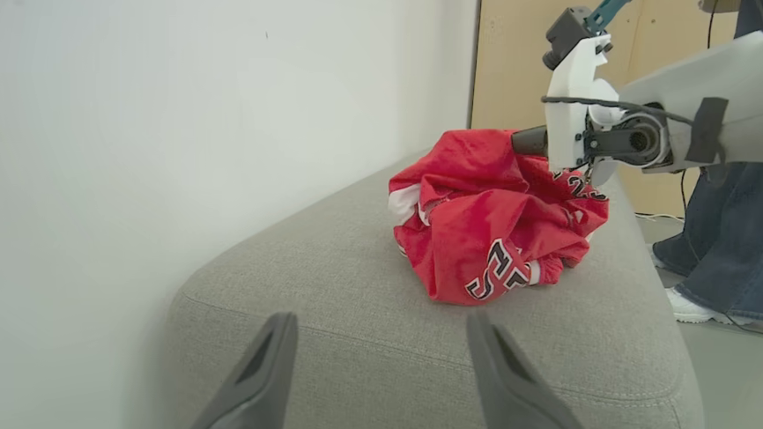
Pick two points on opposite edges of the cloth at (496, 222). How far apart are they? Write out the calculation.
Actual span ≈ 17.3 cm
Edge pixels: (433, 148), (548, 283)
Apparent span = √((548 - 433)² + (283 - 148)²) = 177 px
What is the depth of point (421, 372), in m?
0.368
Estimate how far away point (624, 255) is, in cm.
50.8
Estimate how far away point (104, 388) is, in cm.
49.2
